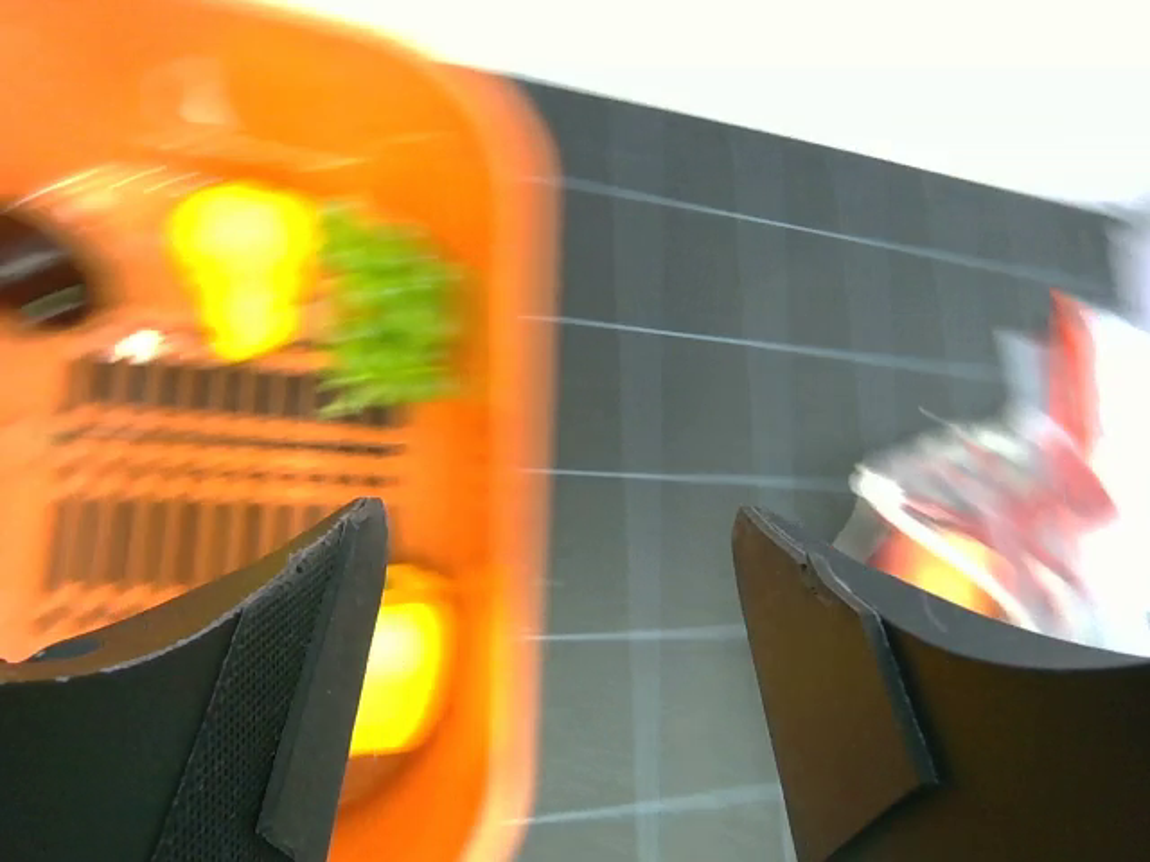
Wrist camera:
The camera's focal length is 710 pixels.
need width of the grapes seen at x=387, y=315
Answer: 7.3 cm.
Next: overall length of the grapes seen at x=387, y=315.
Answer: 10.8 cm.
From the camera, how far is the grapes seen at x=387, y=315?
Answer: 40.3 cm.
